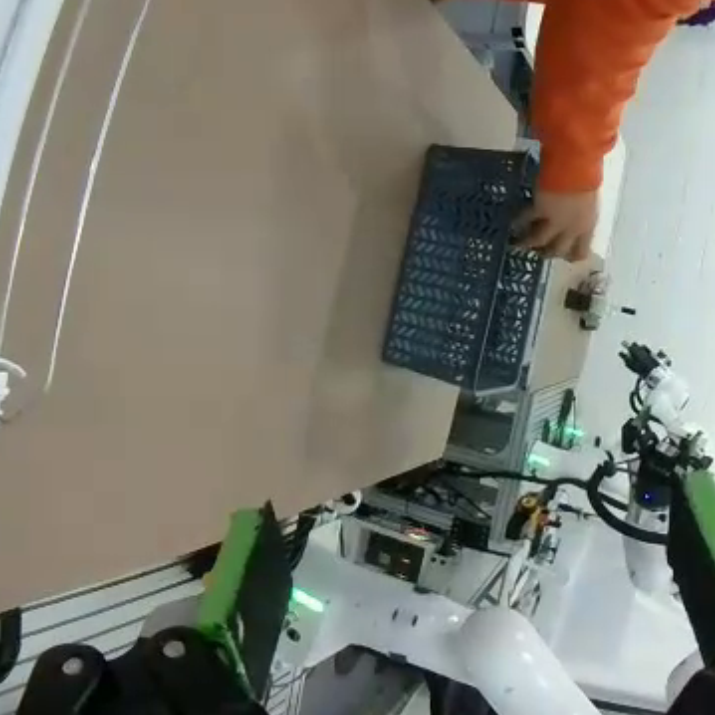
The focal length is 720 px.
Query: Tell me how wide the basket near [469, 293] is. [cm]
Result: 17.4 cm
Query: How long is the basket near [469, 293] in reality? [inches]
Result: 11.0 in
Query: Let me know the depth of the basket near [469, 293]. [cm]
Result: 84.7 cm
